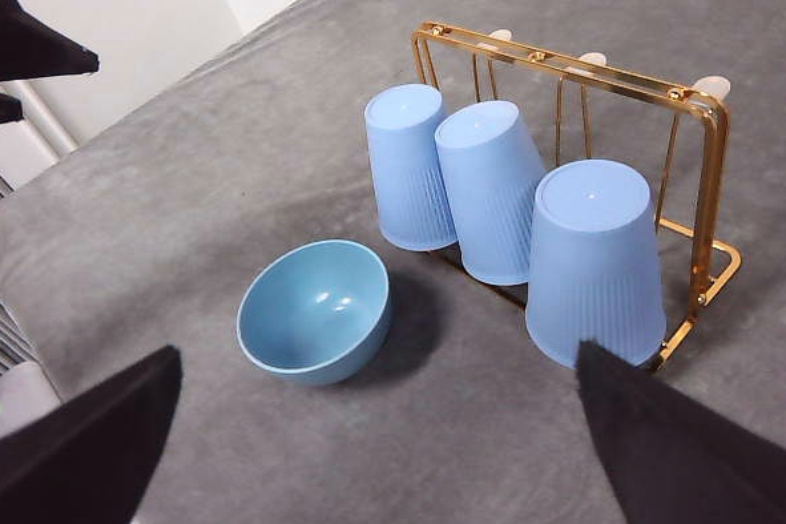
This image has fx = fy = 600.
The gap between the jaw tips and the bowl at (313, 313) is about 15 in.
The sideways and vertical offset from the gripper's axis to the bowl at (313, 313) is 2 in to the left and 7 in down.
